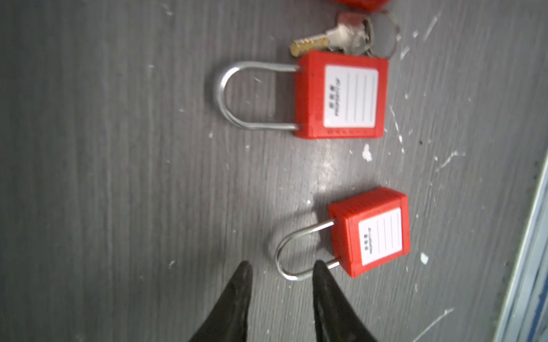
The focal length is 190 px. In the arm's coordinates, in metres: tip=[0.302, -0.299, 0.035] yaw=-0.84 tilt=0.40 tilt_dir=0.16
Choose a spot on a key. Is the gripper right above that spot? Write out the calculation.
Key: pixel (349, 38)
Spot straight below the gripper: (270, 245)
Offset right in the image ≈ 0.048 m
Offset up in the image ≈ 0.115 m
Image right, in the arm's axes = (cos(yaw), sin(yaw)) = (cos(-0.84), sin(-0.84)) = (0.667, -0.745)
Image up, in the arm's axes = (-sin(yaw), cos(yaw)) = (0.745, 0.667)
Move = offset right × image right + offset up × image up = 0.048 × (0.667, -0.745) + 0.115 × (0.745, 0.667) = (0.118, 0.041) m
Goal = tip + move = (0.302, -0.299) + (0.118, 0.041) = (0.420, -0.258) m
Length of the move = √(0.118² + 0.041²) = 0.125 m
Lined up (within 0.02 m)? 0.125 ≥ 0.02, so no
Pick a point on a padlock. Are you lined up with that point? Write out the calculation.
Padlock: pixel (368, 223)
Spot straight below the gripper: (270, 245)
Offset right in the image ≈ 0.056 m
Offset up in the image ≈ 0.014 m
Image right, in the arm's axes = (cos(yaw), sin(yaw)) = (cos(-0.84), sin(-0.84)) = (0.667, -0.745)
Image up, in the arm's axes = (-sin(yaw), cos(yaw)) = (0.745, 0.667)
Move = offset right × image right + offset up × image up = 0.056 × (0.667, -0.745) + 0.014 × (0.745, 0.667) = (0.048, -0.032) m
Goal = tip + move = (0.302, -0.299) + (0.048, -0.032) = (0.350, -0.331) m
Length of the move = √(0.048² + (-0.032)²) = 0.058 m
Lined up (within 0.02 m)? 0.058 ≥ 0.02, so no
